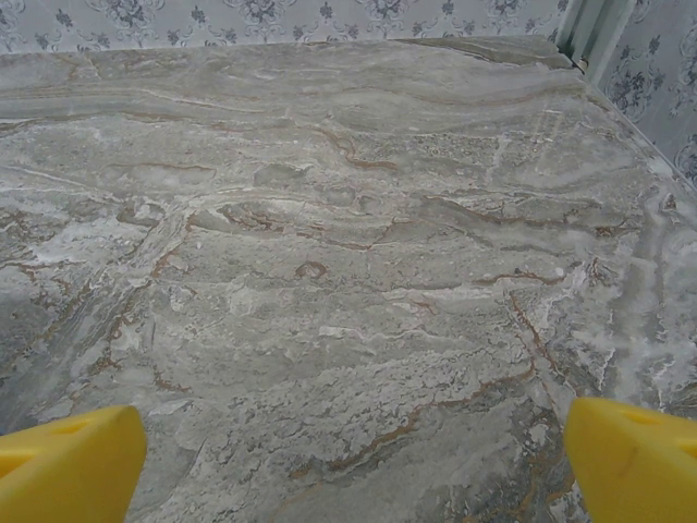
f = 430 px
Measured against the claw, the floral wallpaper at column 35, row 26 lies left.
Measured from the camera, the floral wallpaper at column 35, row 26 is 13.3 inches away.
Judging by the wrist camera, the tool tip reaches alignment with the floral wallpaper at column 35, row 26 by moving up.
